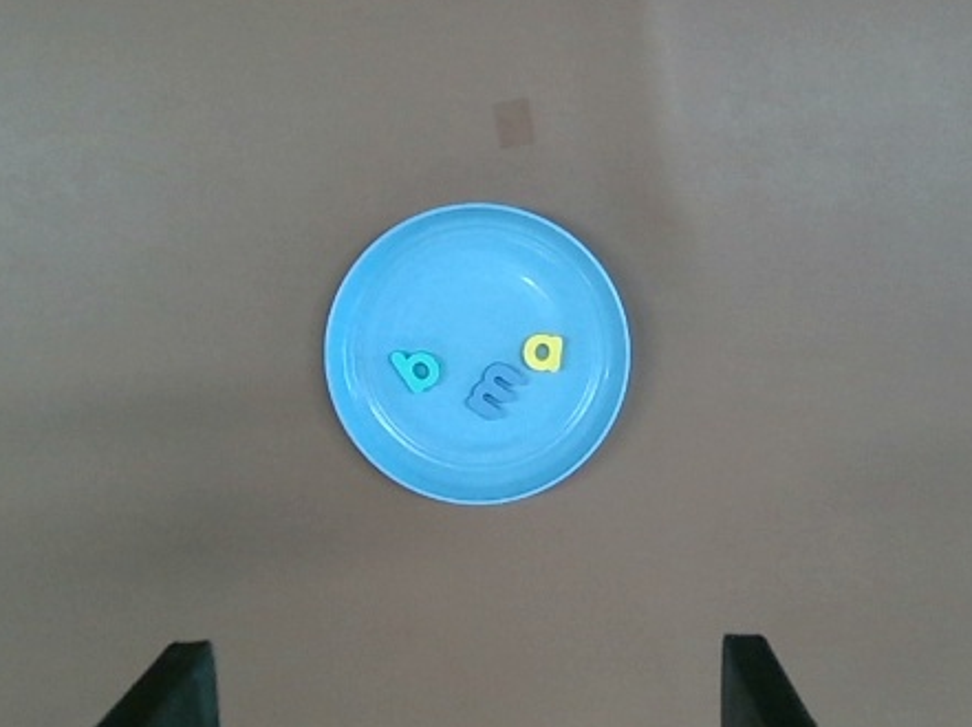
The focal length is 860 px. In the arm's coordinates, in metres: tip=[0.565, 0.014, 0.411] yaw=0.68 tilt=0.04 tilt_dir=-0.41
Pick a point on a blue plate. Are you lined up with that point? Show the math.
Blue plate: pixel (479, 327)
Where the gripper would land: (502, 350)
Offset right in the picture ≈ -0.014 m
Offset up in the picture ≈ 0.016 m
Picture right, in the arm's axes = (cos(yaw), sin(yaw)) = (cos(0.68), sin(0.68)) = (0.778, 0.629)
Picture up, in the arm's axes = (-sin(yaw), cos(yaw)) = (-0.629, 0.778)
Move = offset right × picture right + offset up × picture up = -0.014 × (0.778, 0.629) + 0.016 × (-0.629, 0.778) = (-0.021, 0.004) m
New position = tip + move = (0.565, 0.014) + (-0.021, 0.004) = (0.544, 0.018) m
Distance to move = √((-0.021)² + 0.004²) = 0.021 m
Lined up (within 0.02 m)? 0.021 ≥ 0.02, so no
